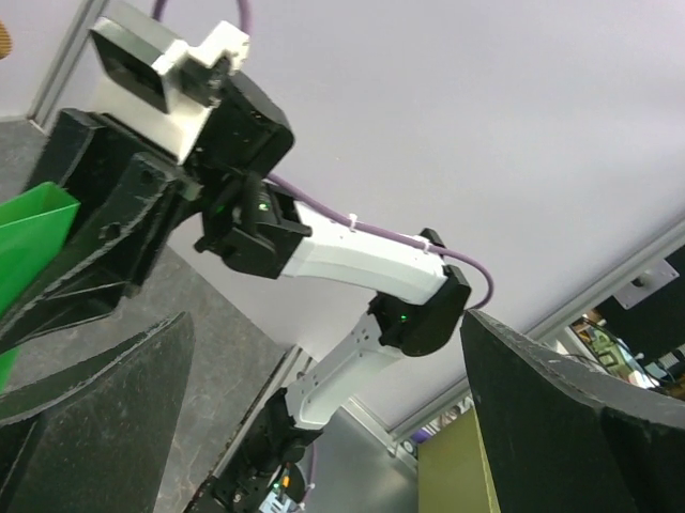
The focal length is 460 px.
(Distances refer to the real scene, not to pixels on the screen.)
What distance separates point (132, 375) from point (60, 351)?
642 millimetres

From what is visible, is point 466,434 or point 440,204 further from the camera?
point 466,434

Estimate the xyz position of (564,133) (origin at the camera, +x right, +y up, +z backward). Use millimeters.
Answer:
(368, 205, -770)

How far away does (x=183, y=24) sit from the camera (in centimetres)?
84.0

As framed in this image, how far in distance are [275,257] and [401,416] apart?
0.749 metres

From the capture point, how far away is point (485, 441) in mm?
126

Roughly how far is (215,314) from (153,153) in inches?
27.36

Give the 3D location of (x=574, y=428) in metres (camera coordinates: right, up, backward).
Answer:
(0.040, -0.030, -0.080)

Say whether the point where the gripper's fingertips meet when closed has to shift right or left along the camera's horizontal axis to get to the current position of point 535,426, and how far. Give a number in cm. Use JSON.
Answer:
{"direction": "right", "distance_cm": 4.4}

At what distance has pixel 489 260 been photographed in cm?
86.5

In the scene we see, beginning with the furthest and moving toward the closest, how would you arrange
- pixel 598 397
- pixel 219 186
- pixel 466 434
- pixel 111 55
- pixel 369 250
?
pixel 466 434 > pixel 369 250 > pixel 219 186 > pixel 111 55 > pixel 598 397

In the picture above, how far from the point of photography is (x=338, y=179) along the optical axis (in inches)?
34.32

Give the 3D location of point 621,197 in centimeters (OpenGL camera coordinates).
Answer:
(47.0, 10.0, -78.4)

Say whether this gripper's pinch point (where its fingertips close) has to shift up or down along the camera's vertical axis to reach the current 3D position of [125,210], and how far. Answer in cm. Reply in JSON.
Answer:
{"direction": "up", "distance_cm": 4.3}

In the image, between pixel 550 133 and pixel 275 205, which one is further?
pixel 550 133

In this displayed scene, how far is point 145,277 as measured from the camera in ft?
0.900

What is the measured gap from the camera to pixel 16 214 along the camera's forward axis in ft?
0.647

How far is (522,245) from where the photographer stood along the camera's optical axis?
84.4cm

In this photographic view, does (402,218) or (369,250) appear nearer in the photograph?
(369,250)

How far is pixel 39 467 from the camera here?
0.068m

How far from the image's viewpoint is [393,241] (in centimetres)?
47.9

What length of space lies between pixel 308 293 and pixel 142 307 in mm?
325

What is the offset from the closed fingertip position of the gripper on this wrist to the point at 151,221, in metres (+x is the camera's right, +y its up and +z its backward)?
(-0.099, 0.038, -0.100)

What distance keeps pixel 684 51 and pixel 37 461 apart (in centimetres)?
91.3

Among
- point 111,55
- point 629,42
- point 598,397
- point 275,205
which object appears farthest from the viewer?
point 629,42

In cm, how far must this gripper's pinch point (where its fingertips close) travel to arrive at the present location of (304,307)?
83.6

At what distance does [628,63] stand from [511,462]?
0.813m
